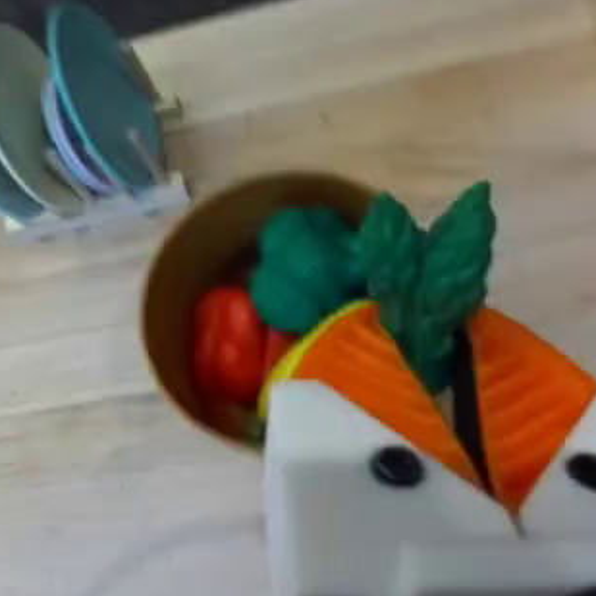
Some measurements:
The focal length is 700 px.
Measured along its longest side, the vegetable at (228, 326) is about 59 mm.
Seen from the camera, the vegetable at (228, 326) lies at a depth of 358 mm.
